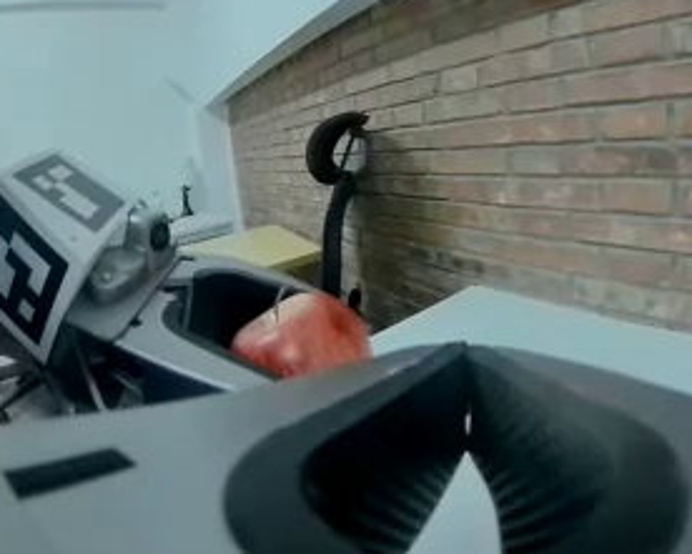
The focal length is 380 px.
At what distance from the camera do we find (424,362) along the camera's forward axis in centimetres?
10.8

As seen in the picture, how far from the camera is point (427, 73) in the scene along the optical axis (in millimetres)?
711

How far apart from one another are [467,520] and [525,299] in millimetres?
446

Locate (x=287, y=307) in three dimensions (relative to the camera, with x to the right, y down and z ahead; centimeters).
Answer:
(-3.4, 1.7, 23.4)

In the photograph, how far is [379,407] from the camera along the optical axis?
0.088 meters

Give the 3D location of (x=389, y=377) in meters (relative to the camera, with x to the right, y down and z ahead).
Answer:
(0.010, 0.026, 0.101)

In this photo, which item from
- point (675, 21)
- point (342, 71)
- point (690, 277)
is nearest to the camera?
point (675, 21)

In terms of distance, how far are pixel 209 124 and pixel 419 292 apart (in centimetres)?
184.3

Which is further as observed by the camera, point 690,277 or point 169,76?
point 169,76

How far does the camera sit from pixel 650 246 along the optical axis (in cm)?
43.7

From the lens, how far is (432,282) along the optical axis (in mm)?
919

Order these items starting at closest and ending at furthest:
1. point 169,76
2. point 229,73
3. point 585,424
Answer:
point 585,424
point 229,73
point 169,76

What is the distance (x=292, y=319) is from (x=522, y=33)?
1.913 feet

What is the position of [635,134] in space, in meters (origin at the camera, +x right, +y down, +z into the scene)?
(0.395, -0.185, 0.395)

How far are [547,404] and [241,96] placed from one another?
2.092m

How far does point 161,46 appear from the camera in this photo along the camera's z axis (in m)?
2.059

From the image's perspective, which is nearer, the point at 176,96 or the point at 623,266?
the point at 623,266

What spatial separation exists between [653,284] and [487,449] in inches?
21.07

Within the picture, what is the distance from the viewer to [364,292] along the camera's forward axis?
123.4 cm

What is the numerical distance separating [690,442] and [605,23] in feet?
1.893

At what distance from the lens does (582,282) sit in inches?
22.15

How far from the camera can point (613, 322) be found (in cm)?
52.4

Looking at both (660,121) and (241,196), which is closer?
(660,121)
